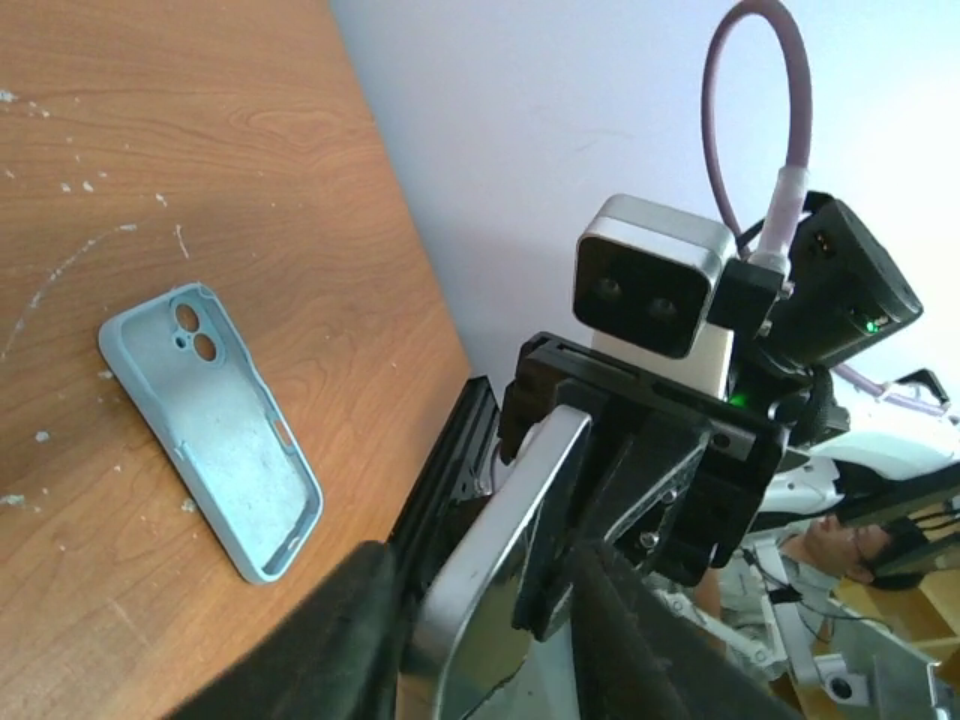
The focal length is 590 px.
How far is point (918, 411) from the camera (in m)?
0.40
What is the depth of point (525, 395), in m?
0.23
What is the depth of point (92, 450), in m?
0.24
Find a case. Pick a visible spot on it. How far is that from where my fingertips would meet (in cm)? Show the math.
Where the fingertips would meet: at (483, 576), depth: about 9.5 cm
Case: at (174, 351), depth: about 28.9 cm
Ahead = object depth - fingertip depth = 28.9 - 9.5 = 19.4 cm
Right of the fingertips: about -15.0 cm
Down from the fingertips: about -4.0 cm
Straight-line distance = sqrt(ahead^2 + right^2 + down^2) = sqrt(19.4^2 + (-15.0)^2 + (-4.0)^2) = 24.8 cm
